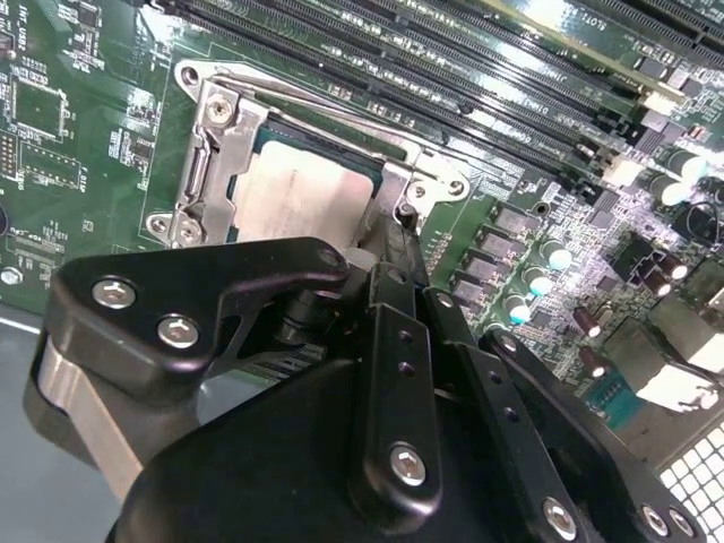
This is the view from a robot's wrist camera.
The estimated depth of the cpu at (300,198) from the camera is 15 cm.
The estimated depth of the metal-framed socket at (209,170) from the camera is 15 cm.
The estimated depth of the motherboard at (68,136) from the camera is 15 cm.
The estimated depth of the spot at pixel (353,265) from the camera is 12 cm.
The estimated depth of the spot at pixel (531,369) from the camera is 11 cm.
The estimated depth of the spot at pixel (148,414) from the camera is 7 cm.
